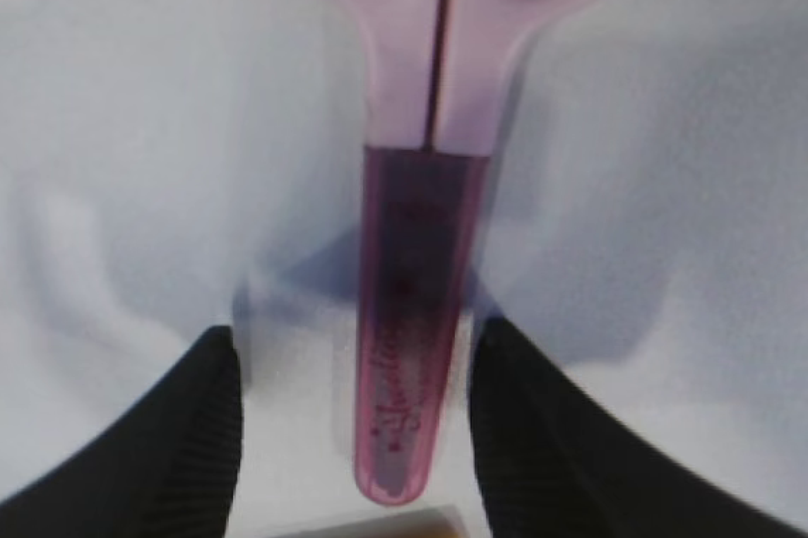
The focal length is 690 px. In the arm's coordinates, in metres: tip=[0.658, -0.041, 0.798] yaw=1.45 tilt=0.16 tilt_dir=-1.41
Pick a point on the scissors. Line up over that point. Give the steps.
Scissors: at (424, 239)
Spot straight below the gripper: (351, 343)
Offset right in the image ≈ 0.012 m
Offset up in the image ≈ 0.024 m
Image right, in the arm's axes = (cos(yaw), sin(yaw)) = (cos(1.45), sin(1.45)) = (0.121, 0.993)
Image up, in the arm's axes = (-sin(yaw), cos(yaw)) = (-0.993, 0.121)
Move = offset right * image right + offset up * image up = 0.012 * (0.121, 0.993) + 0.024 * (-0.993, 0.121) = (-0.022, 0.015) m
Target = tip + move = (0.658, -0.041) + (-0.022, 0.015) = (0.636, -0.026) m
Length of the move = sqrt((-0.022)^2 + 0.015^2) = 0.027 m
Lined up before the move (within 0.02 m)? 0.027 >= 0.02, so no
